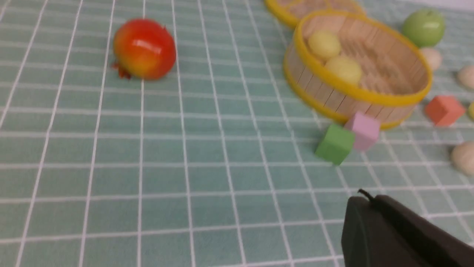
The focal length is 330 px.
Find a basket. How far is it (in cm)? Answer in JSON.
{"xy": [394, 86], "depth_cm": 51.7}
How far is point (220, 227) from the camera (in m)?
0.332
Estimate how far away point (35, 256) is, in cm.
27.9
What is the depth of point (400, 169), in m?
0.439
